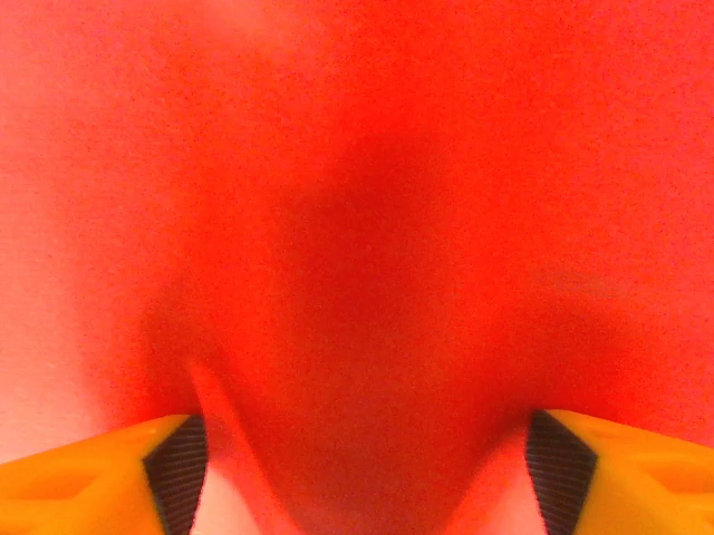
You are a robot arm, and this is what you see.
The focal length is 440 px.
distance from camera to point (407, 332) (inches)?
Around 3 in.

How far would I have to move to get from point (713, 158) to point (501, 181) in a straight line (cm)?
Straight line: 3 cm.

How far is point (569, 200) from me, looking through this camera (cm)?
Looks like 7 cm.

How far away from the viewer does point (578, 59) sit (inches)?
The depth is 3 in.

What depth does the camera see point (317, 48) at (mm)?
I'd estimate 68 mm.

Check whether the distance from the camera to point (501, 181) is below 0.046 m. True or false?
False

